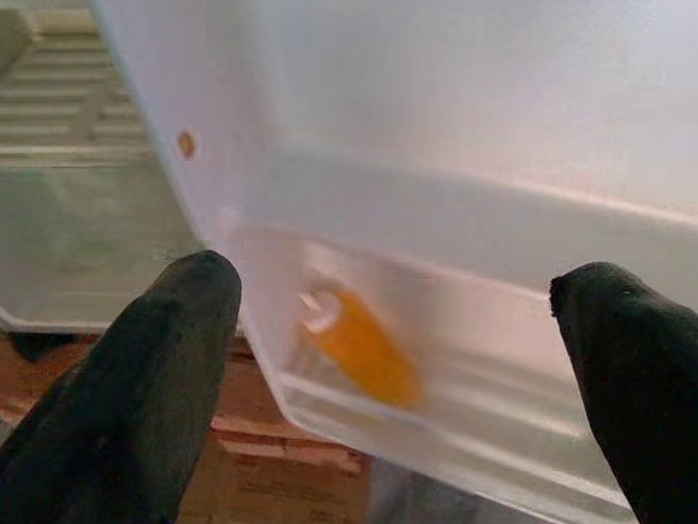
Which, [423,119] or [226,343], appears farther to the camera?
[423,119]

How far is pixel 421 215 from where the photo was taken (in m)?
0.26

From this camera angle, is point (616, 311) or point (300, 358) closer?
point (616, 311)

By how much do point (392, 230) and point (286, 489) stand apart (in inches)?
27.55

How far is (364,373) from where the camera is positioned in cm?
46.8

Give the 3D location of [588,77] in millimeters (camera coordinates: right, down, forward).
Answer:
(91, -71, 181)

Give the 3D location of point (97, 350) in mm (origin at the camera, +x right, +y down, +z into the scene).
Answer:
(-34, 12, 66)

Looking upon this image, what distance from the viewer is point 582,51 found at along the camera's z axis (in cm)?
17.4

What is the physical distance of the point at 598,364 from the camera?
8.2 cm

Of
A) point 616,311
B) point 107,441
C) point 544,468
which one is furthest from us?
point 544,468

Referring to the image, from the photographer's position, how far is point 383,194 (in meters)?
0.27

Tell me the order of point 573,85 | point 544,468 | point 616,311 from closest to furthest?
point 616,311 → point 573,85 → point 544,468

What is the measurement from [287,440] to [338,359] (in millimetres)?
359

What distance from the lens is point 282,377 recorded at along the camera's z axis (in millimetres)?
464

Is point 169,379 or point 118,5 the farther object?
point 118,5

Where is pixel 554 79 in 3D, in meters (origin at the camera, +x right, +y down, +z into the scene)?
(0.081, -0.072, 0.188)

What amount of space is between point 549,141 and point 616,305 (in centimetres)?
15.3

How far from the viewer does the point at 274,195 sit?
28.0 centimetres

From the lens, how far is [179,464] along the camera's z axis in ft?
0.24

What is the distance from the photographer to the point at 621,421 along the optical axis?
7.5 centimetres

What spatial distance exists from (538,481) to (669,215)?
28.3 cm

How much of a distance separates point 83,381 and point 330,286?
0.38 metres

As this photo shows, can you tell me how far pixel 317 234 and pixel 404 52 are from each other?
0.336 ft
